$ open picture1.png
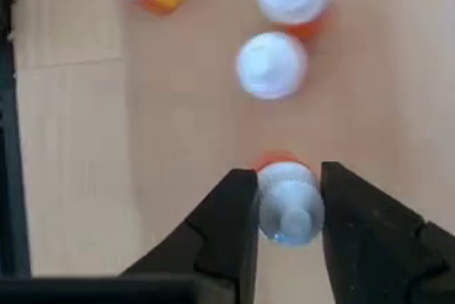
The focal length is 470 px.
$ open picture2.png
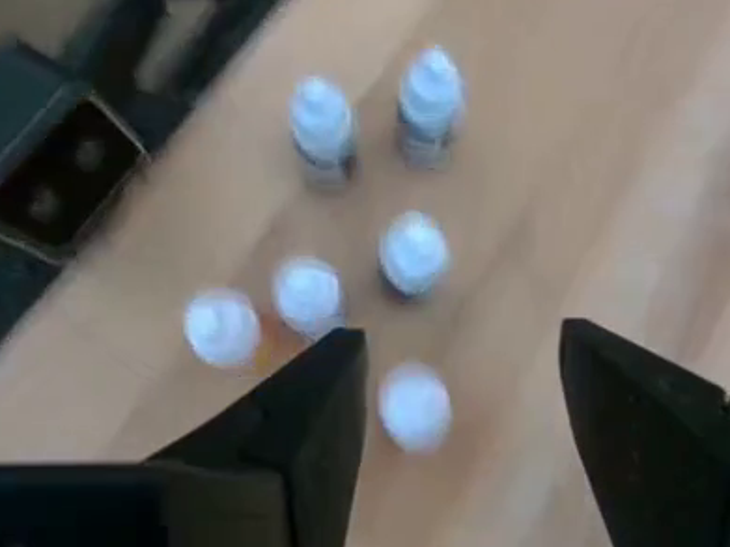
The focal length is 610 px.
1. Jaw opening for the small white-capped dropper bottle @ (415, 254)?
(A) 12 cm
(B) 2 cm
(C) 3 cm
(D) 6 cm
(B)
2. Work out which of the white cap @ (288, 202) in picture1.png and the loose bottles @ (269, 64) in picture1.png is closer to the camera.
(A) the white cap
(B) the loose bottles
(A)
